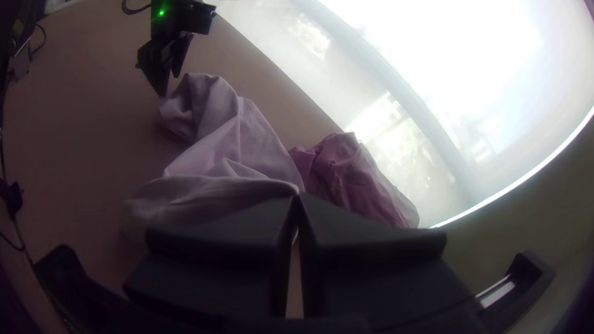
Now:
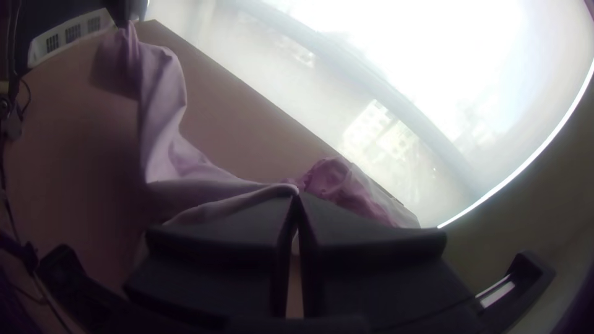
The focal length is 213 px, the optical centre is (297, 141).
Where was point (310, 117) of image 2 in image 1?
[323, 99]
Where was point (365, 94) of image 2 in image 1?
[380, 85]
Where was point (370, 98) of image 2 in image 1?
[384, 90]
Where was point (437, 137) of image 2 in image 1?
[444, 138]
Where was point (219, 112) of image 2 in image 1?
[237, 77]
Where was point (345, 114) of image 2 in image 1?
[357, 101]
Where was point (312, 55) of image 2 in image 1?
[332, 38]
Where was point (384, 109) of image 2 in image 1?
[396, 104]
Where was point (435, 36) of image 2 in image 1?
[455, 39]
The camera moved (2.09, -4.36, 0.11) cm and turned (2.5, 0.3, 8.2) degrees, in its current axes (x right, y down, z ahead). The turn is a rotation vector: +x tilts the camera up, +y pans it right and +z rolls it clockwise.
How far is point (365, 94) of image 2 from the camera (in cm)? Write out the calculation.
Same point in image 1: (380, 85)
Lens distortion: too large to triangulate
Depth ~ 67.7 cm
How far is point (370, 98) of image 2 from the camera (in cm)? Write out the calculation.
Same point in image 1: (384, 90)
Lens distortion: too large to triangulate
Depth ~ 67.5 cm
